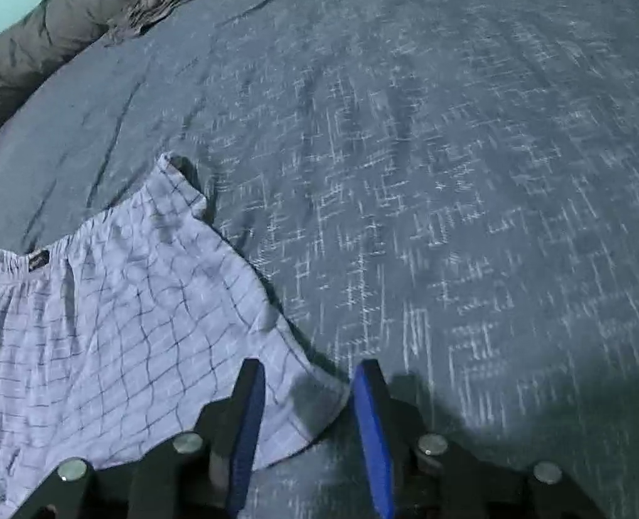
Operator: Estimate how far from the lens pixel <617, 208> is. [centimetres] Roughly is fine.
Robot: 13 cm
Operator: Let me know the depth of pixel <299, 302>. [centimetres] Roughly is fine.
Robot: 18 cm
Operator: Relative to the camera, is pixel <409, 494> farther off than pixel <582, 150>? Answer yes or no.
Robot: No
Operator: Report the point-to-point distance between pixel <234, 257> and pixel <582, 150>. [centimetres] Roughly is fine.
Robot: 19 cm
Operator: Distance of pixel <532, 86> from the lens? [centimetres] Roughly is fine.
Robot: 18 cm
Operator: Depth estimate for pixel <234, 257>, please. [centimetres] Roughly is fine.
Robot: 20 cm
